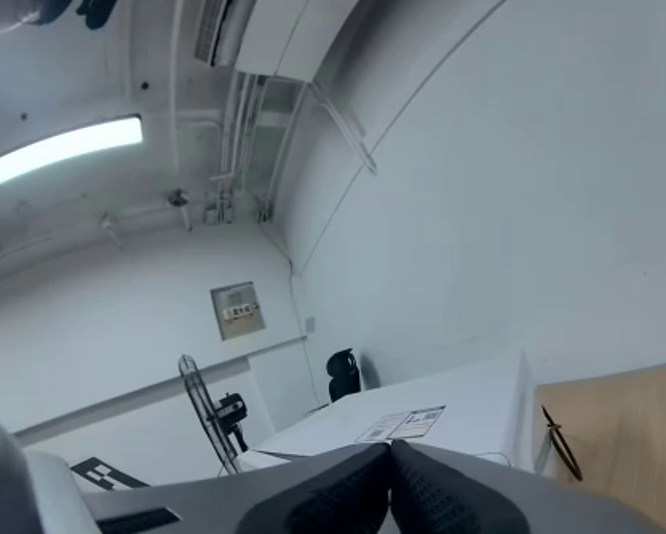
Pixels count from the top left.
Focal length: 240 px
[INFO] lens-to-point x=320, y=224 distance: 2.31 m
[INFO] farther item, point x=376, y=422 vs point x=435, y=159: point x=435, y=159
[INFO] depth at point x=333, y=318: 2.29 m
